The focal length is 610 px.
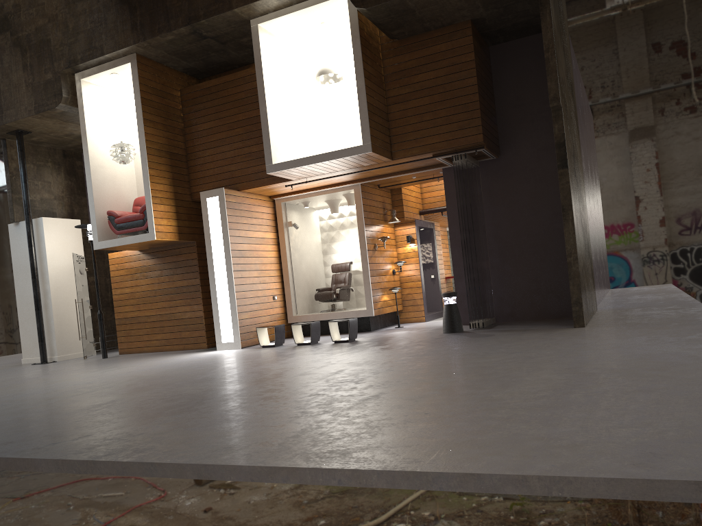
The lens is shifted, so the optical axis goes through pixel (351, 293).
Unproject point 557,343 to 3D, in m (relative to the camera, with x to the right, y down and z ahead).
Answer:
(2.48, 0.60, 7.30)

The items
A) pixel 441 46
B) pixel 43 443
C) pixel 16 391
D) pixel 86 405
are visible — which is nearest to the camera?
pixel 43 443

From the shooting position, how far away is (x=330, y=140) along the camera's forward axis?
11.9 metres

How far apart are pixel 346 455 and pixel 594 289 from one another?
939 cm

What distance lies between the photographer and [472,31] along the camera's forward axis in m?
9.94

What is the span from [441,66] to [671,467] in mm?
8767

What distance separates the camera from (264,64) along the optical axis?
34.7ft

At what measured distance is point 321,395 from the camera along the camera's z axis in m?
5.37

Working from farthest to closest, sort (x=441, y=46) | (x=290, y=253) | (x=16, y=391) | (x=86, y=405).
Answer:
(x=290, y=253)
(x=441, y=46)
(x=16, y=391)
(x=86, y=405)

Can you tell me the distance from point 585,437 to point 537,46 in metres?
9.42

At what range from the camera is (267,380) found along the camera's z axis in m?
6.73

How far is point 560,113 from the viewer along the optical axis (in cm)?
881

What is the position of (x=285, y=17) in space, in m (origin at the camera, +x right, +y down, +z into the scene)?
(-1.11, -4.70, 10.34)

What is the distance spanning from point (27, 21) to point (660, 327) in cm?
1279

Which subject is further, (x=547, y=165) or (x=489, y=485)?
(x=547, y=165)

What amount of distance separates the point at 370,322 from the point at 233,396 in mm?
6859

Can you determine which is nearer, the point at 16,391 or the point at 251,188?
the point at 16,391

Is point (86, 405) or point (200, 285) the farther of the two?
point (200, 285)

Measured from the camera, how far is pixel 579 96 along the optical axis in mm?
14092

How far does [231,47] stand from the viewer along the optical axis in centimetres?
1160

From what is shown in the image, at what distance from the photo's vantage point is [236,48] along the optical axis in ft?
38.3

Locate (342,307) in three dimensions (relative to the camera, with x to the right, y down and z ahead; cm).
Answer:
(-20, 34, 1438)

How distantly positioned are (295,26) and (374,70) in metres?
1.77
